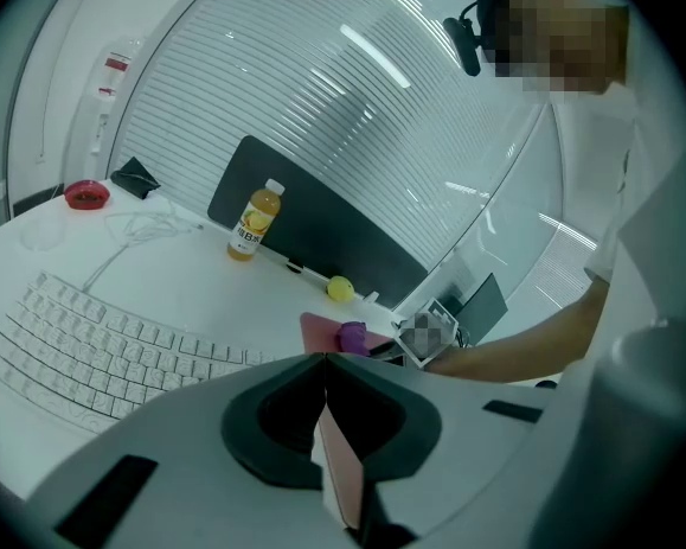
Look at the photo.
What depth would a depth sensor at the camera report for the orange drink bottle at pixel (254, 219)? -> approximately 0.332 m
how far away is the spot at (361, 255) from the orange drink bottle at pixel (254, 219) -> approximately 0.362 m
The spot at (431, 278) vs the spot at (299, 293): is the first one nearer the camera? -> no
